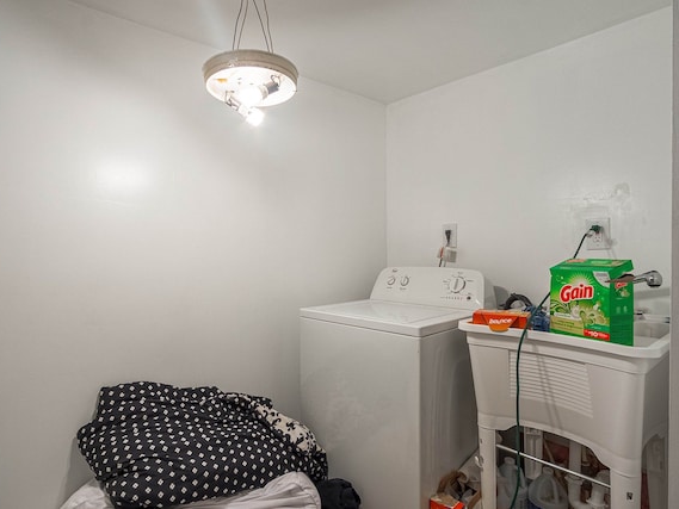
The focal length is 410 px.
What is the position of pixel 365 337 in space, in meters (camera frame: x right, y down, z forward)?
(0.10, 0.31, 1.51)

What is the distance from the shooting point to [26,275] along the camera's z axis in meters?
1.27

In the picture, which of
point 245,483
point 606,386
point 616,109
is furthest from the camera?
point 616,109

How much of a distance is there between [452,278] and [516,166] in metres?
0.56

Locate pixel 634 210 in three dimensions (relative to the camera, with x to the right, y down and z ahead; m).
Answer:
(1.06, -0.16, 1.51)

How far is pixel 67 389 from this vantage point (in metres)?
1.34

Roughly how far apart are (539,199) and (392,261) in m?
0.85

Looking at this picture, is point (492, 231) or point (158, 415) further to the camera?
point (492, 231)

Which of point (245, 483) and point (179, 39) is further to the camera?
point (179, 39)

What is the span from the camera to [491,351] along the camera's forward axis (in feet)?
4.25

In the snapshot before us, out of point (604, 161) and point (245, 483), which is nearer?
point (245, 483)

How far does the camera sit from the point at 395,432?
55.8 inches

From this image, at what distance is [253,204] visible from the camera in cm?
180

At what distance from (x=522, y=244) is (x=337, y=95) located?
117cm

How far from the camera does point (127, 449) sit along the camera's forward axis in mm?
1212

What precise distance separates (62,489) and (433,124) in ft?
7.11

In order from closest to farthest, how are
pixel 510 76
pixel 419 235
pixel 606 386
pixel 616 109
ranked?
1. pixel 606 386
2. pixel 616 109
3. pixel 510 76
4. pixel 419 235

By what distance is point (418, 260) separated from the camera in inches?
86.7

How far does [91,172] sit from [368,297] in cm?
145

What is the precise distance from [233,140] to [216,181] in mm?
200

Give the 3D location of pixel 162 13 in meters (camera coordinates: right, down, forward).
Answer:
(-0.62, -0.85, 1.42)

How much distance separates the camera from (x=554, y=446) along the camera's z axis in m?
1.59

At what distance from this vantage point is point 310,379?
1.75 meters
